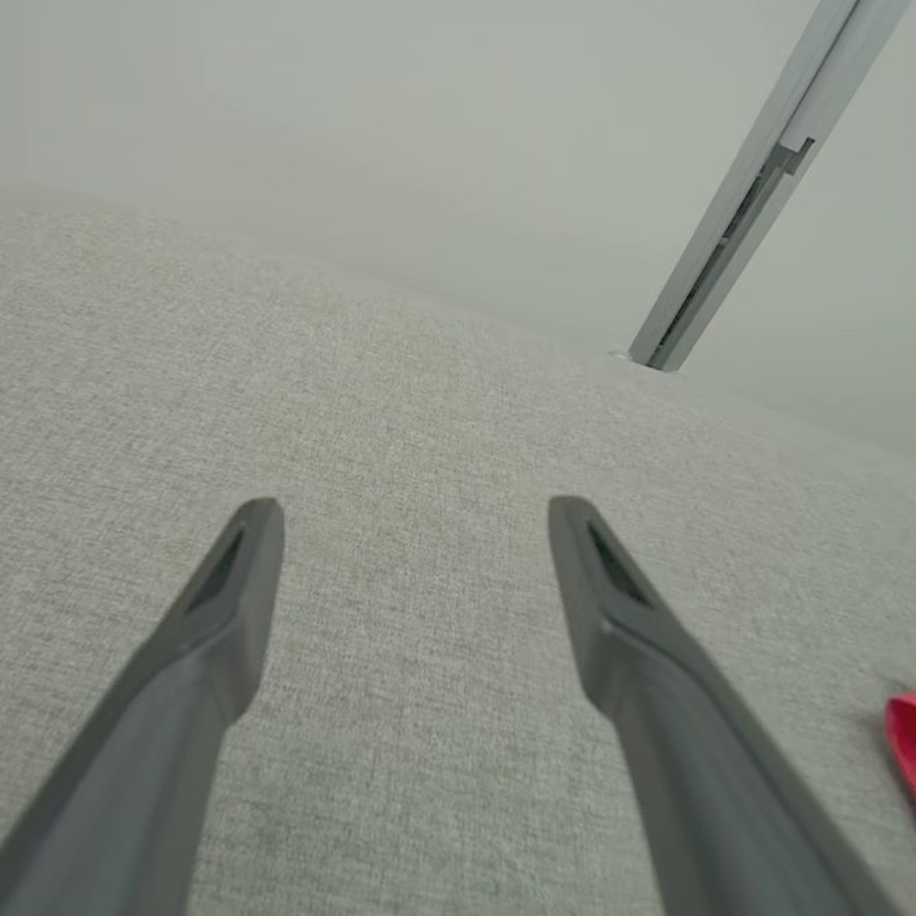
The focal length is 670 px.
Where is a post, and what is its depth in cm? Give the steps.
Location: (761, 166)
Edge pixels: (749, 133), (806, 168)
Apparent span = sqrt((806 - 749)^2 + (168 - 133)^2) = 67 px
True span ≈ 6.8 cm
Distance from the camera = focal length * true span / apparent span = 670 * 6.8 / 67 = 68.0 cm
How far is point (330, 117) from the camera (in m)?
0.68
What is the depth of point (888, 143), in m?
0.64
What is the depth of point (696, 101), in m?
0.64
